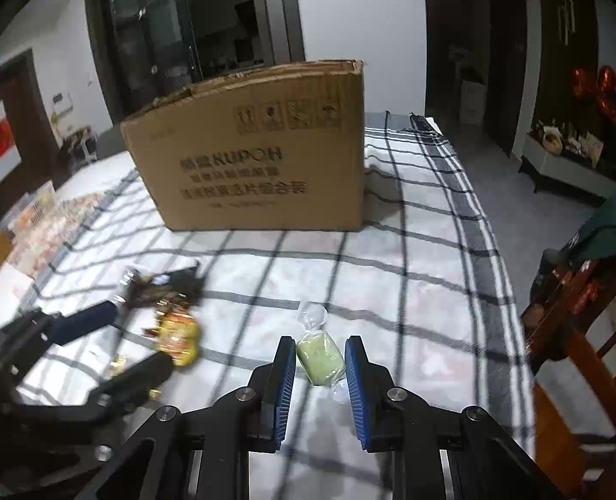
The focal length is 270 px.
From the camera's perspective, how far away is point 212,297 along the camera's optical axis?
0.222 m

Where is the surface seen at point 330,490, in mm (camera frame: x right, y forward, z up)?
(11, 104, -135)

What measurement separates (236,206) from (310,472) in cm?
23.4

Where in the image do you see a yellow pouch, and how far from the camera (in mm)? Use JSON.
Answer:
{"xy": [180, 342], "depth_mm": 173}

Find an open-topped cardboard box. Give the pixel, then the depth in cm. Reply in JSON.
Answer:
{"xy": [264, 156], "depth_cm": 21.1}

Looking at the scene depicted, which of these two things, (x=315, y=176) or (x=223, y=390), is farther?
(x=315, y=176)

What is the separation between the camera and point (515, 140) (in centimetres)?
178.2

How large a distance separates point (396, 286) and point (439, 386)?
0.088 metres

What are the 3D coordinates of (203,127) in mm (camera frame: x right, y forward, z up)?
(-88, 196, 104)

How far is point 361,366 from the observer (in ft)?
0.299

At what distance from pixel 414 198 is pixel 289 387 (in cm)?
26.2

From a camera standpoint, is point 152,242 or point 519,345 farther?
point 152,242

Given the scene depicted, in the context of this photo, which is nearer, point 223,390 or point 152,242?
point 223,390

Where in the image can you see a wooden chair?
(598,378)

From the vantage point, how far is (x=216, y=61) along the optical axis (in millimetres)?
2957

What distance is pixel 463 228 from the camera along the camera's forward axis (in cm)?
24.3

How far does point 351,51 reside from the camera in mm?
1021

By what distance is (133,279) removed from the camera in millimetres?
227

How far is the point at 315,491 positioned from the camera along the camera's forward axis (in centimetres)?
10.5

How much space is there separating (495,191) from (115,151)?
7.297 feet
